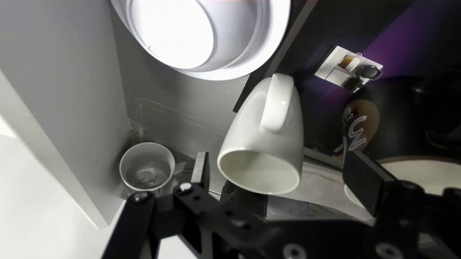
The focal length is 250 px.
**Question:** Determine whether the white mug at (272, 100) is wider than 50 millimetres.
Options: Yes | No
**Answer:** Yes

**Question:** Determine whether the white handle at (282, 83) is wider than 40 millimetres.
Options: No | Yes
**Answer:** No

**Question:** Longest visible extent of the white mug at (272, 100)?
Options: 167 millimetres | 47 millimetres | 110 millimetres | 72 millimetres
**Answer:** 110 millimetres

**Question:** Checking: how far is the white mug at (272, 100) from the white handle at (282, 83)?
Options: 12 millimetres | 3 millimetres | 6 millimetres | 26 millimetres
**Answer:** 26 millimetres

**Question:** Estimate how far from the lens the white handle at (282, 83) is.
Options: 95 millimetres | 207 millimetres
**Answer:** 207 millimetres

